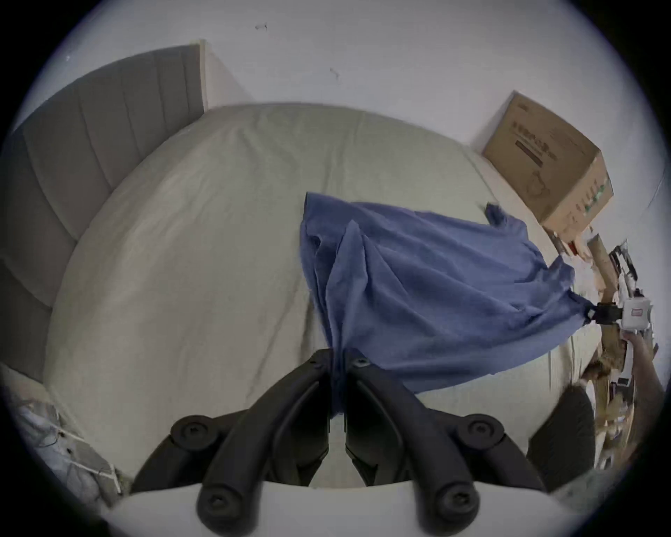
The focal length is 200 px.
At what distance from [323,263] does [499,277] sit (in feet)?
0.994

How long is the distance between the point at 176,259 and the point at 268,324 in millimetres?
154

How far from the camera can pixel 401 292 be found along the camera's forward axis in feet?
0.700

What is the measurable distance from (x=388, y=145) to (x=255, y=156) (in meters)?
0.358

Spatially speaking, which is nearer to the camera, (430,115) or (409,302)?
(409,302)

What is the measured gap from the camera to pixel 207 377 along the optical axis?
150 mm

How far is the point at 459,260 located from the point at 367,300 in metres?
0.177

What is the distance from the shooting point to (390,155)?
0.439m

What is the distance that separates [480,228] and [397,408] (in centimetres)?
40.5

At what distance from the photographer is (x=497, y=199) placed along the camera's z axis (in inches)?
19.25

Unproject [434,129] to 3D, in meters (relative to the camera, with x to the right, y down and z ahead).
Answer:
(0.518, -0.735, 0.795)

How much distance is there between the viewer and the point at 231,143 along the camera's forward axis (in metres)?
0.368

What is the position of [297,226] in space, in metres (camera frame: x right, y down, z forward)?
(-0.051, -0.057, 0.259)

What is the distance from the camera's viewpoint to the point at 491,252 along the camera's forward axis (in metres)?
0.304

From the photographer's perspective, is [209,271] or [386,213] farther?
[386,213]

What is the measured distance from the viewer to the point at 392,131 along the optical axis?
1.853 ft

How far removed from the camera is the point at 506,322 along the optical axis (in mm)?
211

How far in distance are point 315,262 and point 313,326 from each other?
7.2 centimetres

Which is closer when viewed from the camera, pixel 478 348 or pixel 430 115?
pixel 478 348

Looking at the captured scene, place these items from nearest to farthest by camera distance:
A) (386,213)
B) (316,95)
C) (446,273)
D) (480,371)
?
(480,371)
(446,273)
(386,213)
(316,95)

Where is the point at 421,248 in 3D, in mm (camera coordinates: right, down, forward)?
(117, -29, 254)

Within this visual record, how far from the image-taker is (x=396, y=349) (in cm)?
18.5

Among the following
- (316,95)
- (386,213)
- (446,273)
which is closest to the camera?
(446,273)
